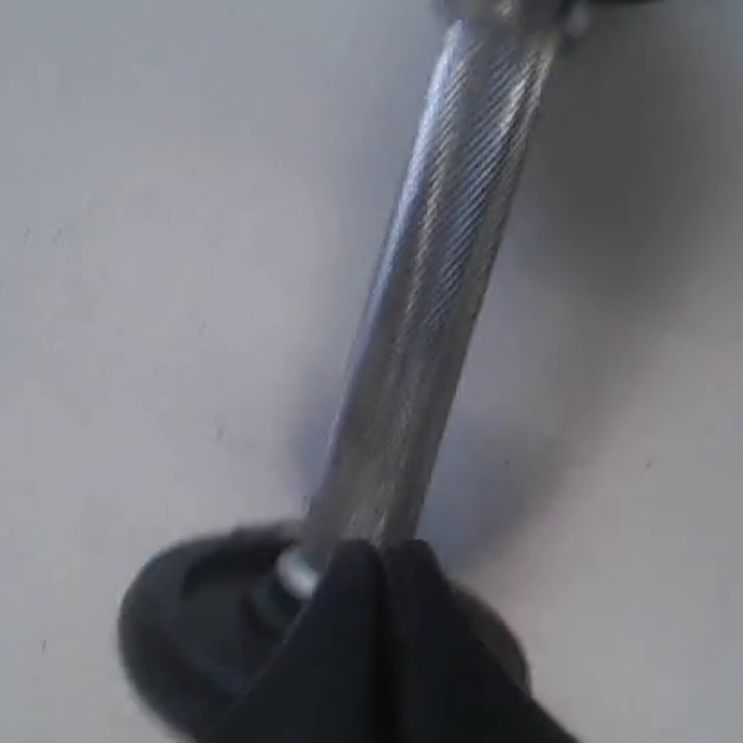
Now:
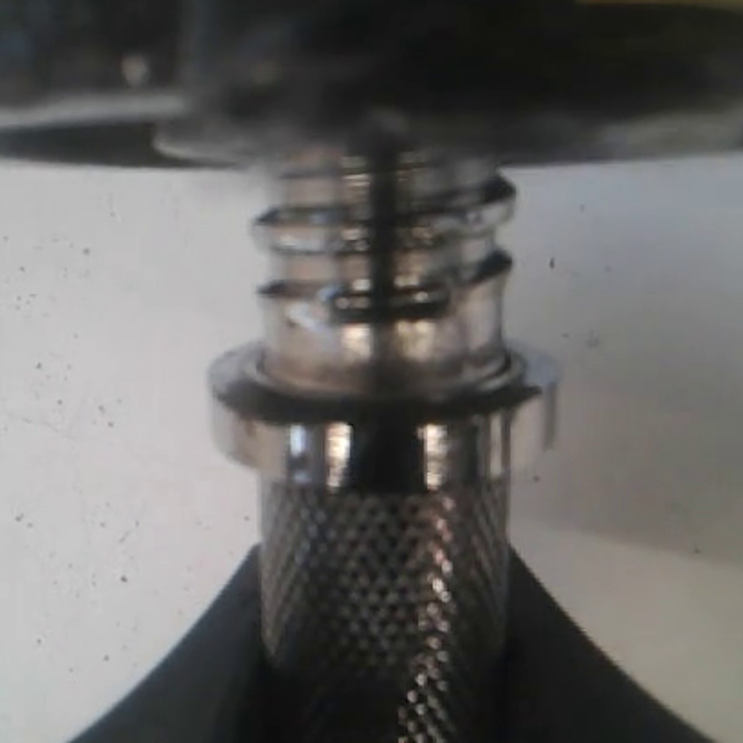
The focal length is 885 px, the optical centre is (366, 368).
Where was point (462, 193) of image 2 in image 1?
out of view
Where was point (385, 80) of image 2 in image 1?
moved
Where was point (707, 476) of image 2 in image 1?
[592, 188]
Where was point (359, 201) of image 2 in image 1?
out of view
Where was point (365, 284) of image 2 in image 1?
out of view
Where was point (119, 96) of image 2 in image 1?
out of view
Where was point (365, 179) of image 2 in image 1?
out of view
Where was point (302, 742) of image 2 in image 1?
moved
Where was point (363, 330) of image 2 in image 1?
out of view
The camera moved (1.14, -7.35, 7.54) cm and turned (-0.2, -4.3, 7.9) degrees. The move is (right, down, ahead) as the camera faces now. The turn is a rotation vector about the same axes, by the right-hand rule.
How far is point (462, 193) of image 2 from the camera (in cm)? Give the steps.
Same point in image 1: out of view, so can't triangulate
Estimated depth ≈ 7.7 cm
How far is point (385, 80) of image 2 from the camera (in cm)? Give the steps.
Same point in image 1: it moved, so can't triangulate
Estimated depth ≈ 5.7 cm
